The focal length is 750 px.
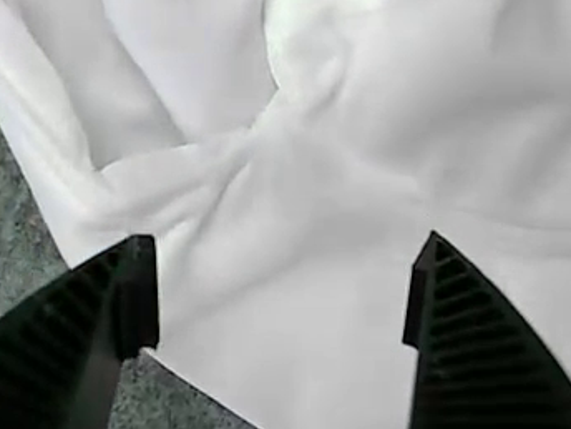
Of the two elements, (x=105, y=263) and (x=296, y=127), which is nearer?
(x=105, y=263)

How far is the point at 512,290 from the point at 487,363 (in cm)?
11.5

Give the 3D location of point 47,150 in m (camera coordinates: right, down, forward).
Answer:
(-0.058, -0.015, 0.179)

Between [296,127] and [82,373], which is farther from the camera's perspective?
[296,127]

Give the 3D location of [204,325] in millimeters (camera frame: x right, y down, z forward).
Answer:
(-21, 29, 203)

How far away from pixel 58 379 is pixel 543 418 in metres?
0.06

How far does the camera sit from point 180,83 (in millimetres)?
180

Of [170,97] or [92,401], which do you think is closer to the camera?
[92,401]

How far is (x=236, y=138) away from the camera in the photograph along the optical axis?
0.612 feet

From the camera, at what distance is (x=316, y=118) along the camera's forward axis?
188mm

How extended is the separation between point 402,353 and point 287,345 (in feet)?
0.10

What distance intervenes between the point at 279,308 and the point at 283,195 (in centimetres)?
3.1

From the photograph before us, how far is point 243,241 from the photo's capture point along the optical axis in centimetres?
19.7

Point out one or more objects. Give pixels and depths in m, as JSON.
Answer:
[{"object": "white cloth shirt", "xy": [370, 44], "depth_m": 0.183}]

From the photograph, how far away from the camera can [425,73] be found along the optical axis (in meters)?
0.19

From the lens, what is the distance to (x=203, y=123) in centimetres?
18.4

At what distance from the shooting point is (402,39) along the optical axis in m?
0.18

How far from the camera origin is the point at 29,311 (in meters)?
0.11
